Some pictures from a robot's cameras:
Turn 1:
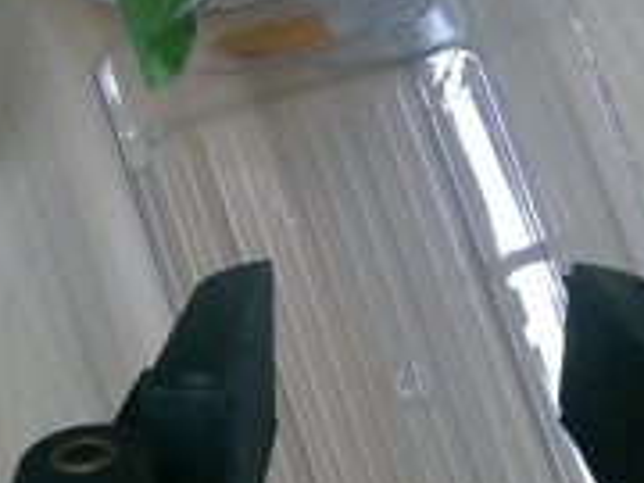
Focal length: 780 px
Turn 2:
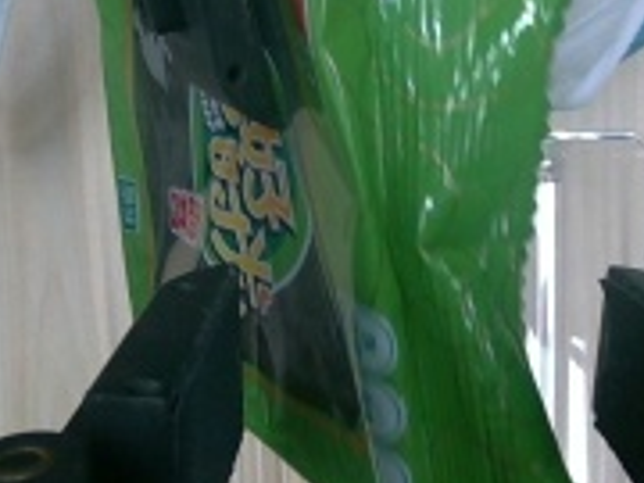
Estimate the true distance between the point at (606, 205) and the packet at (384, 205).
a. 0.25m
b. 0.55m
a. 0.25m

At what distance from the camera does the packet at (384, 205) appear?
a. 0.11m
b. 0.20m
a. 0.11m

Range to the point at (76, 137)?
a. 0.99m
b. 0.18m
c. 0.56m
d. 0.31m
d. 0.31m

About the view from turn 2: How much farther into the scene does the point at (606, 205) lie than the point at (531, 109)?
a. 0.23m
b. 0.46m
a. 0.23m

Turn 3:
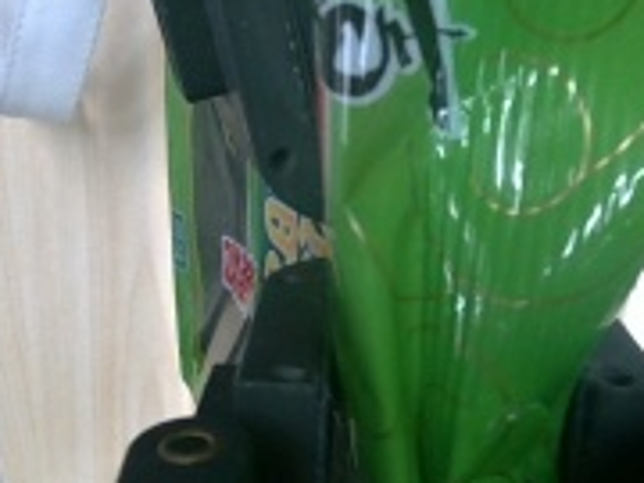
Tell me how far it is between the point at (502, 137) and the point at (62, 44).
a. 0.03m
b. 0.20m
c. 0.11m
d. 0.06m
b. 0.20m

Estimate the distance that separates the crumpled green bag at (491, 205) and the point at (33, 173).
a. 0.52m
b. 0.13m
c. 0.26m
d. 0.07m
c. 0.26m

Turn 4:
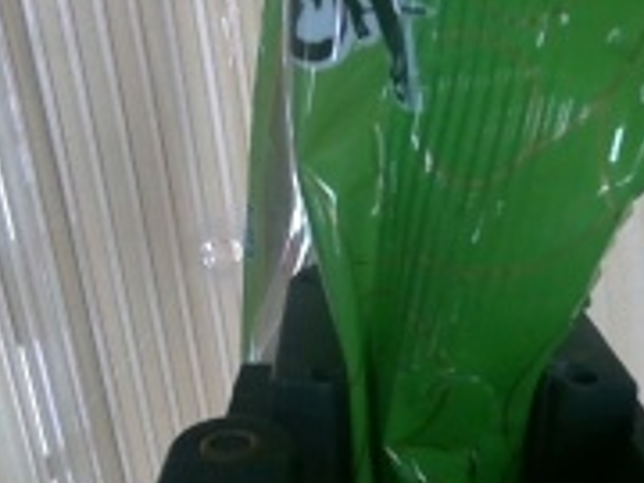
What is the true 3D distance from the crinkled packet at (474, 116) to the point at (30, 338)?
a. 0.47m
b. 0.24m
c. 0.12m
b. 0.24m

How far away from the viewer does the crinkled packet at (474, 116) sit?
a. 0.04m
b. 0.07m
b. 0.07m

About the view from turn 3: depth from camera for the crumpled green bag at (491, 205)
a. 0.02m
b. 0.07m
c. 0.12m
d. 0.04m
b. 0.07m

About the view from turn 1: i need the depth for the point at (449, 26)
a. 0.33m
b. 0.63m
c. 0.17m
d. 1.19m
a. 0.33m

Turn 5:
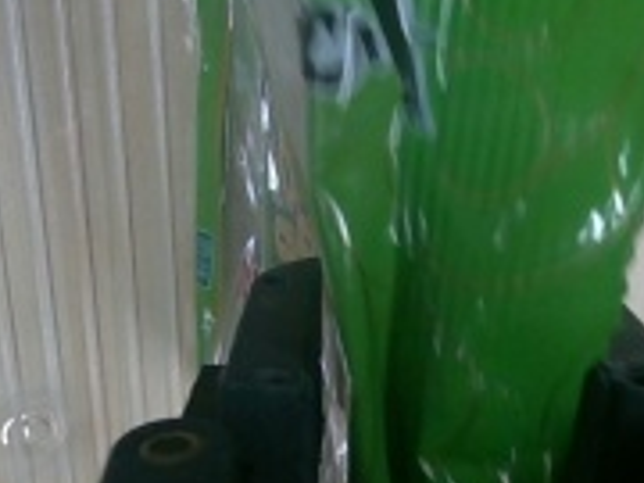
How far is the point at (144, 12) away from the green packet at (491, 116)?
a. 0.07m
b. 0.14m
b. 0.14m

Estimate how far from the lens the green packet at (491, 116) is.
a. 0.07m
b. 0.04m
a. 0.07m

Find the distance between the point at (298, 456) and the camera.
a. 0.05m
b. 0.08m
b. 0.08m

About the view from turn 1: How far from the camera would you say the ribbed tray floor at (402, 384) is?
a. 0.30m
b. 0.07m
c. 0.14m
a. 0.30m

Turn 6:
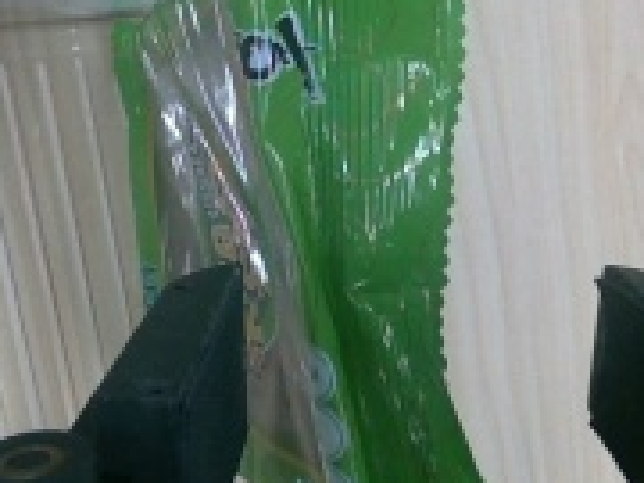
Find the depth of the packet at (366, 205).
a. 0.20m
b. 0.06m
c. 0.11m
c. 0.11m

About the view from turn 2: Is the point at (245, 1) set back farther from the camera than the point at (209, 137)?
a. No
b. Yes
a. No

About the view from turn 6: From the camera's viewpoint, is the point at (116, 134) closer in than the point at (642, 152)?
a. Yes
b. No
a. Yes

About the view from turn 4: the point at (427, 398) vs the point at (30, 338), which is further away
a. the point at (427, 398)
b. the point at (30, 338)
b. the point at (30, 338)

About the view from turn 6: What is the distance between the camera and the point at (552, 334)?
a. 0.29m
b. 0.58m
a. 0.29m

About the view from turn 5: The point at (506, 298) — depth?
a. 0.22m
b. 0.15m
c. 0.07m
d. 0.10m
c. 0.07m

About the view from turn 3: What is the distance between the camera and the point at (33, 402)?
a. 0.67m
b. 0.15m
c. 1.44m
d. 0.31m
d. 0.31m

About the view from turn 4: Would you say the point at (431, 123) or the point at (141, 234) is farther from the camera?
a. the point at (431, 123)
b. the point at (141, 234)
b. the point at (141, 234)

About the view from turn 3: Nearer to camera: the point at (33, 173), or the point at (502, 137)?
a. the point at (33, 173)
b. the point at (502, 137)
b. the point at (502, 137)

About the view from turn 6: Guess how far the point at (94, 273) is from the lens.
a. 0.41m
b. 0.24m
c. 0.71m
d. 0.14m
b. 0.24m

